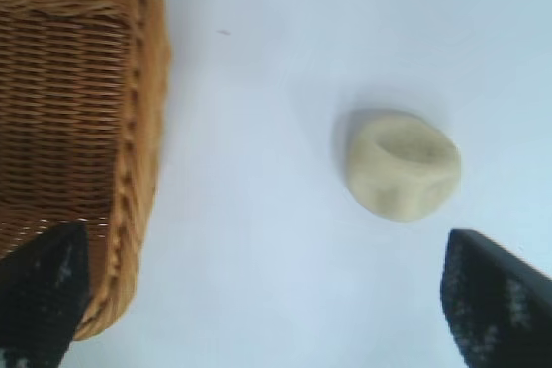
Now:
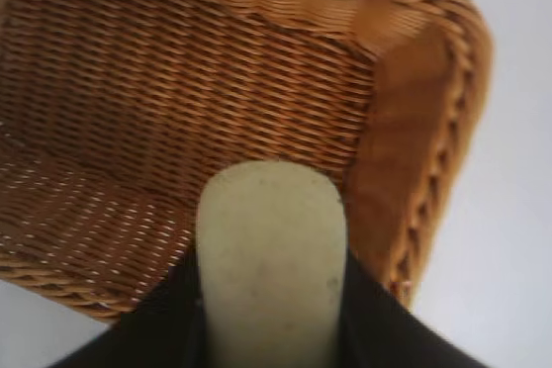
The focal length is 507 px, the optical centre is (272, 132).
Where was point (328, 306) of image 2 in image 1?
moved
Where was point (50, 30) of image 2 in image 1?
out of view
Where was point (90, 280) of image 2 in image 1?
out of view
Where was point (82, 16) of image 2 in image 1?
out of view
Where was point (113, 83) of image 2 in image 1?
out of view
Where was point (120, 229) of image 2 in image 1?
out of view
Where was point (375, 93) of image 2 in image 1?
hidden
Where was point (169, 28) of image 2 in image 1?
out of view
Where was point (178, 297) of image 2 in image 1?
on the gripper
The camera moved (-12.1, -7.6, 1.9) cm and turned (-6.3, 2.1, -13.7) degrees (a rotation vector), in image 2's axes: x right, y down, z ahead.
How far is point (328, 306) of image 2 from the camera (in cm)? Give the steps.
Match in image 1: it moved, so can't triangulate
Estimated depth ≈ 8.4 cm
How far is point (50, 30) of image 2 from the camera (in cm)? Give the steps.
Match in image 1: out of view, so can't triangulate
Estimated depth ≈ 29.1 cm
